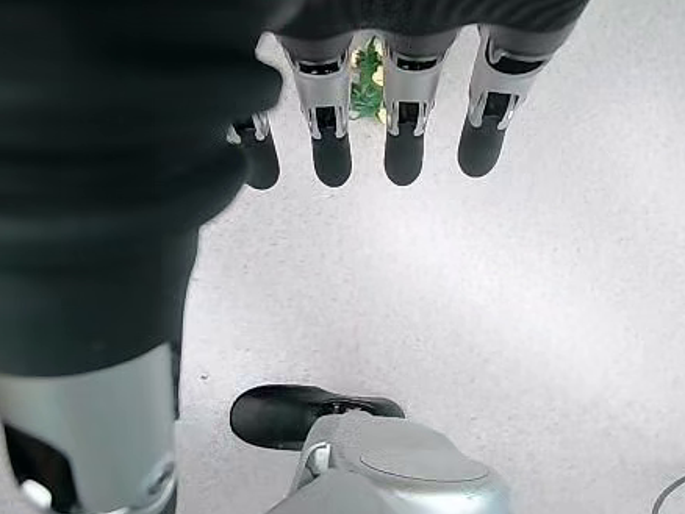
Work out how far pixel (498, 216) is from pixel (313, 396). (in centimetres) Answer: Roughly 29.8 centimetres.
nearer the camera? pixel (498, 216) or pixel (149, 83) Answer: The closer one is pixel (149, 83).
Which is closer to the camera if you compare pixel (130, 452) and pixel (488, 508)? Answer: Pixel (130, 452).
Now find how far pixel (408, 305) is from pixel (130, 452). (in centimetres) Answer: 49.9 centimetres or so.
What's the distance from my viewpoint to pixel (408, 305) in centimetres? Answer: Around 55.8 centimetres.
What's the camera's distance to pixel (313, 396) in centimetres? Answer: That's 51.4 centimetres.
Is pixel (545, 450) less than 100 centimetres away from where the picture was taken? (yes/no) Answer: yes
